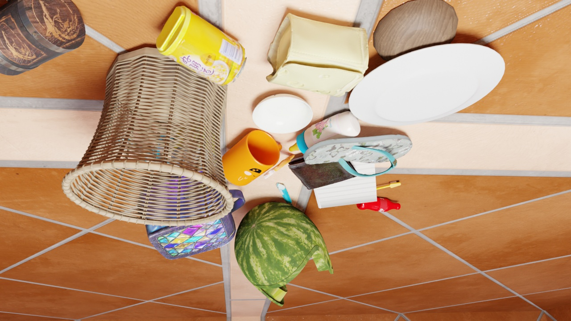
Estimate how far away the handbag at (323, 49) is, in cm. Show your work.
Edges: (269, 46), (367, 66)
Actual size parallel to the image plane ≈ 14.0 cm
Apparent size = sqrt((367 - 269)^2 + (66 - 46)^2) = 100 px
Focal length ≈ 410 px
Distance = focal length * actual size / apparent size = 410 * 14.0 / 100 = 57.4 cm
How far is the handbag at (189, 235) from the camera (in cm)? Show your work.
Edges: (149, 241), (245, 202)
Actual size parallel to the image plane ≈ 23.8 cm
Apparent size = sqrt((245 - 149)^2 + (241 - 202)^2) = 104 px
Distance = focal length * actual size / apparent size = 410 * 23.8 / 104 = 93.8 cm
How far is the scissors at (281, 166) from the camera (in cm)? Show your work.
Edges: (263, 177), (295, 154)
Actual size parallel to the image plane ≈ 7.7 cm
Apparent size = sqrt((295 - 263)^2 + (177 - 154)^2) = 39 px
Distance = focal length * actual size / apparent size = 410 * 7.7 / 39 = 80.9 cm
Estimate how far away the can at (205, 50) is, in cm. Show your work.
Edges: (164, 24), (242, 69)
Actual size parallel to the image plane ≈ 12.1 cm
Apparent size = sqrt((242 - 164)^2 + (69 - 24)^2) = 90 px
Distance = focal length * actual size / apparent size = 410 * 12.1 / 90 = 55.1 cm
